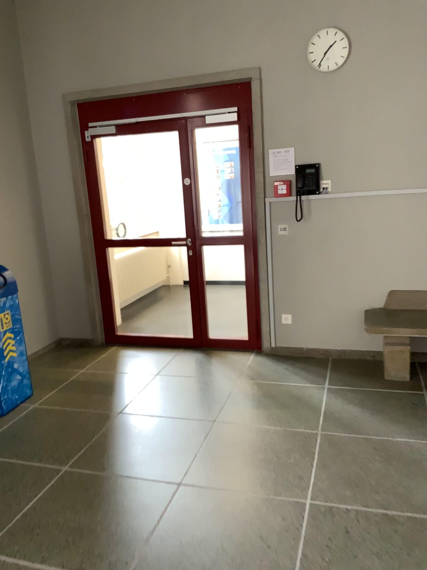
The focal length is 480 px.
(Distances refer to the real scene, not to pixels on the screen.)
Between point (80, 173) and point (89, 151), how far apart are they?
23cm

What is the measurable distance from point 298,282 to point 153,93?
2.11m

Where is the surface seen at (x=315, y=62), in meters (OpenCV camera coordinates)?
(0.82, -1.71, 3.76)

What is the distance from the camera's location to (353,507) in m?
2.32

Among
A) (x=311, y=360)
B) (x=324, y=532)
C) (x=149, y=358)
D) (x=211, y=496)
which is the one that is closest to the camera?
(x=324, y=532)

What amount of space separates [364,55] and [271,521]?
331 cm

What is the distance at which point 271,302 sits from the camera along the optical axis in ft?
14.2

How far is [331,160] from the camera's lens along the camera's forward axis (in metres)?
3.91

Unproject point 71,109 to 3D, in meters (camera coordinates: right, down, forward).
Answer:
(-1.34, -1.60, 4.50)

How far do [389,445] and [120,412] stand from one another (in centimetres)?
183

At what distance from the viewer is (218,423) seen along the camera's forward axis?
3.22m

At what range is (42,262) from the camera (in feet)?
16.1

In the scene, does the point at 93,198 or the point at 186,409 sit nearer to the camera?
the point at 186,409

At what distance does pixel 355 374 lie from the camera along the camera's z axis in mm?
3848

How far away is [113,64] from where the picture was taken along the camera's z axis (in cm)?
428

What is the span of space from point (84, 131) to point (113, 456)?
3046 millimetres

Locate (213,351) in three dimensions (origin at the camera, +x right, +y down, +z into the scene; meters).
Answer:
(0.01, 0.70, 4.53)

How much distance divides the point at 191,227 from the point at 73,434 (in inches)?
83.7

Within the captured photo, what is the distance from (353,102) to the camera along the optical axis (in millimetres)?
3750

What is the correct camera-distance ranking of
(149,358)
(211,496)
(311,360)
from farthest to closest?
1. (149,358)
2. (311,360)
3. (211,496)

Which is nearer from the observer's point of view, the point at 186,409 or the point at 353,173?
the point at 186,409

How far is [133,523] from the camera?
2.31 m

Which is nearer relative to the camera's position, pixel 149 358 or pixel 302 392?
pixel 302 392
